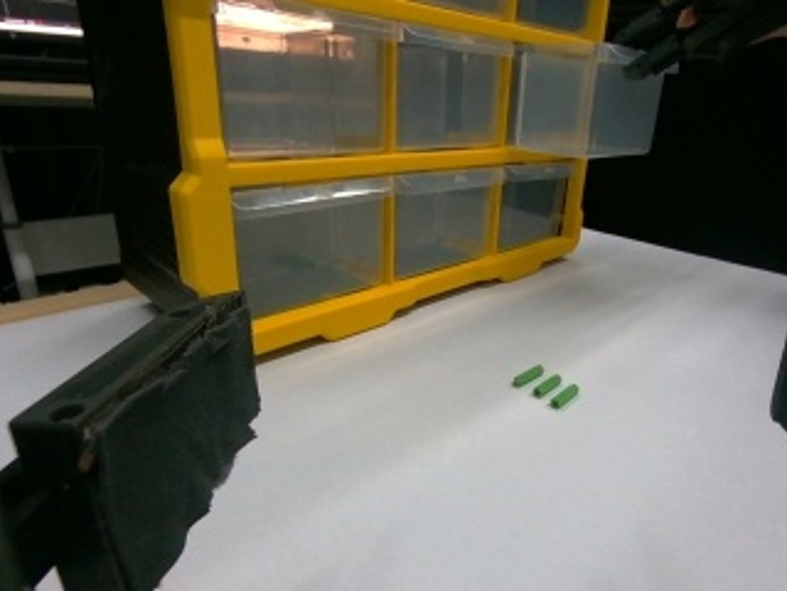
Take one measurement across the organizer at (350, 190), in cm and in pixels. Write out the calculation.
Real size ~ 40.3 cm
Edge pixels: (119, 177), (584, 177)
Size in pixels = 584 - 119 = 465 px
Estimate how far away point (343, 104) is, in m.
0.331
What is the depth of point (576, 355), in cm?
36.9
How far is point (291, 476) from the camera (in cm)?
23.9
